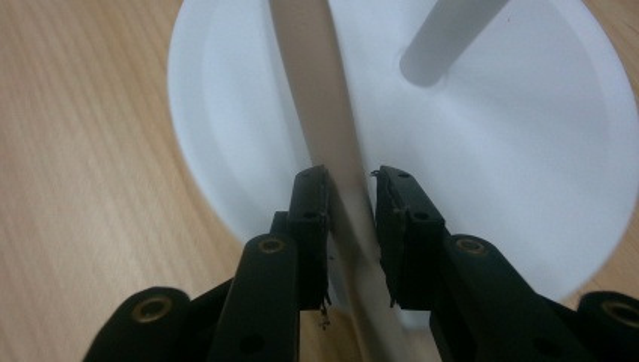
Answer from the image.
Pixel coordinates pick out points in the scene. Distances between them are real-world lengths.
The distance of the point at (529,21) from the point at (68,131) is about 21 cm.
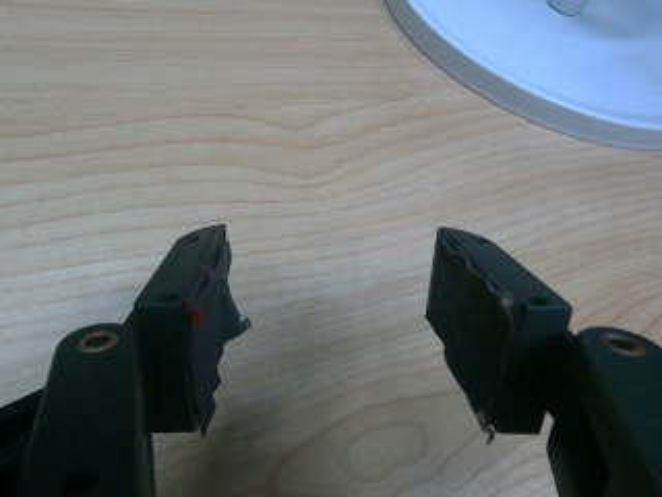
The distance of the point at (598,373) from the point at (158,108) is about 17 cm.
